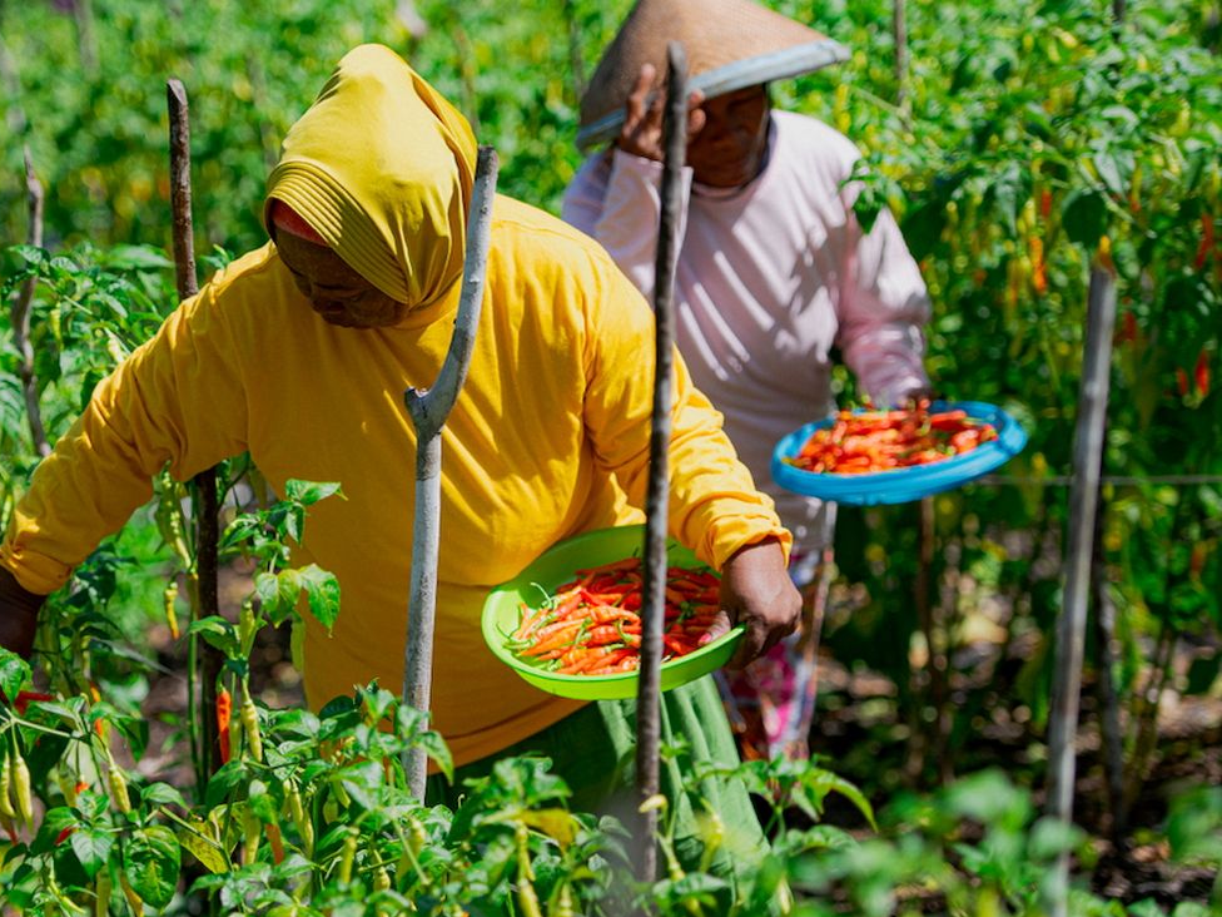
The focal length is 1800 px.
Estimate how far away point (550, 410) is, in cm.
236.0
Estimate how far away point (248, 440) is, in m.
2.417
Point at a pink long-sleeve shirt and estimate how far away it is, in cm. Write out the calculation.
Pixel: (770, 288)
Edges: (620, 150), (890, 406)
Span in pixels = sqrt((890 - 620)**2 + (406 - 150)**2) = 372 px
Physical span ~ 60.7 cm
Distance from the camera = focal length * physical span / span in pixels = 1800 * 60.7 / 372 = 293.7 cm
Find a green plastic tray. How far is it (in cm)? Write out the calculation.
Pixel: (562, 573)
Edges: (491, 594), (734, 648)
Span in pixels = sqrt((734 - 491)**2 + (648 - 594)**2) = 249 px
Physical span ~ 33.8 cm
Distance from the camera = focal length * physical span / span in pixels = 1800 * 33.8 / 249 = 244.3 cm
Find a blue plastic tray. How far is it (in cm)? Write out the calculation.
Pixel: (905, 476)
Edges: (776, 482), (1026, 444)
Span in pixels = sqrt((1026 - 776)**2 + (482 - 444)**2) = 253 px
Physical span ~ 37.2 cm
Distance from the camera = focal length * physical span / span in pixels = 1800 * 37.2 / 253 = 264.7 cm
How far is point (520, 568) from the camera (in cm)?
247.4
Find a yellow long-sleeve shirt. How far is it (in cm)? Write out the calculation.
Pixel: (363, 437)
Edges: (38, 467), (729, 450)
Span in pixels = sqrt((729 - 38)**2 + (467 - 450)**2) = 691 px
Physical span ~ 91.0 cm
Distance from the camera = focal length * physical span / span in pixels = 1800 * 91.0 / 691 = 237.0 cm
